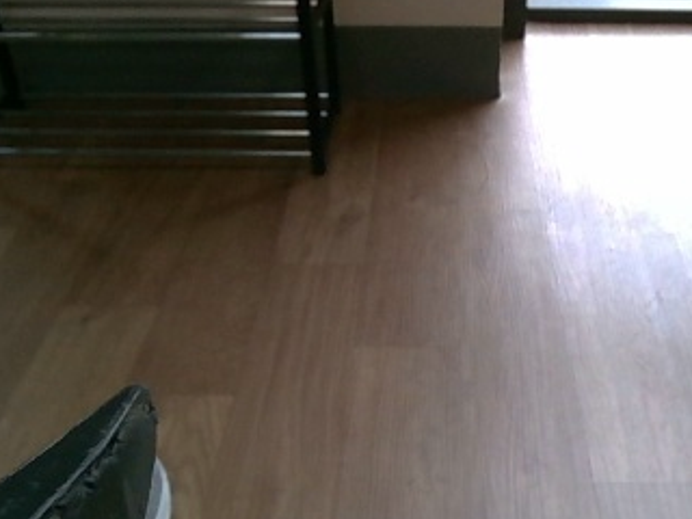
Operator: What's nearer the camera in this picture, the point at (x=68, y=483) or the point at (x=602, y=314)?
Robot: The point at (x=68, y=483).
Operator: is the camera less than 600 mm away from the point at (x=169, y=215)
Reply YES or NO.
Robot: NO.
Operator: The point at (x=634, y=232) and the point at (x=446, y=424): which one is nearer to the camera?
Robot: The point at (x=446, y=424).
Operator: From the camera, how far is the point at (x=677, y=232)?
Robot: 994 mm.
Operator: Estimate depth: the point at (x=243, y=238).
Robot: 1025 mm.
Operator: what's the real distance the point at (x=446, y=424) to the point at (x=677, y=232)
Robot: 420 mm.
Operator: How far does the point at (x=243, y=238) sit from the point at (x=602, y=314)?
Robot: 420 mm.
